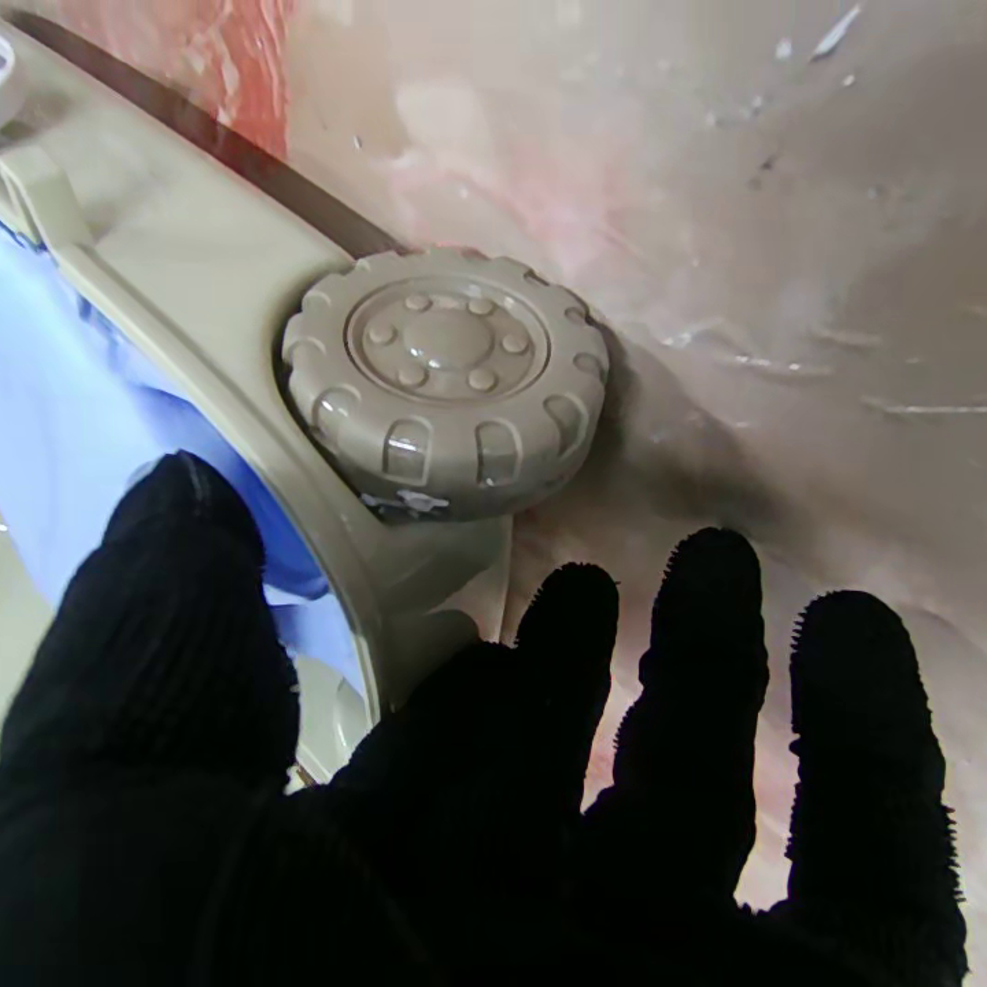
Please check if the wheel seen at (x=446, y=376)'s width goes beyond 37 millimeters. Yes
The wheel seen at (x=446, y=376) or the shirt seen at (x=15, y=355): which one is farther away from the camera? shirt
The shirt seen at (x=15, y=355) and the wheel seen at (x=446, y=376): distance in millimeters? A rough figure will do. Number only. 94
